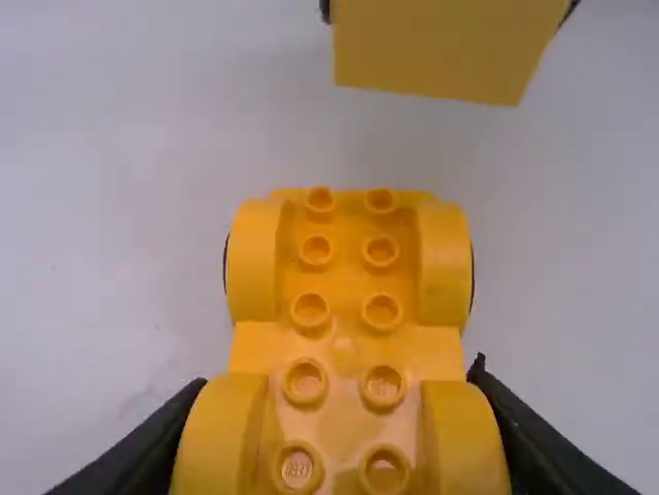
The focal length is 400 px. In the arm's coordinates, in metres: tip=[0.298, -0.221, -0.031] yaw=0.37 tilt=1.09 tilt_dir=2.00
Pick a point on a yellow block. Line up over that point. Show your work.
Yellow block: pixel (475, 51)
Spot straight below the gripper: (340, 397)
Gap right in the image ≈ 0.029 m
Gap up in the image ≈ 0.042 m
Image right, in the arm's axes = (cos(yaw), sin(yaw)) = (cos(0.37), sin(0.37)) = (0.932, 0.362)
Image up, in the arm's axes = (-sin(yaw), cos(yaw)) = (-0.362, 0.932)
Move = gap right · image right + gap up · image up = 0.029 · (0.932, 0.362) + 0.042 · (-0.362, 0.932) = (0.012, 0.050) m
Target = tip + move = (0.298, -0.221) + (0.012, 0.050) = (0.310, -0.171) m
Length of the move = √(0.012² + 0.050²) = 0.051 m
Lined up already (within 0.02 m)? 0.051 ≥ 0.02, so no
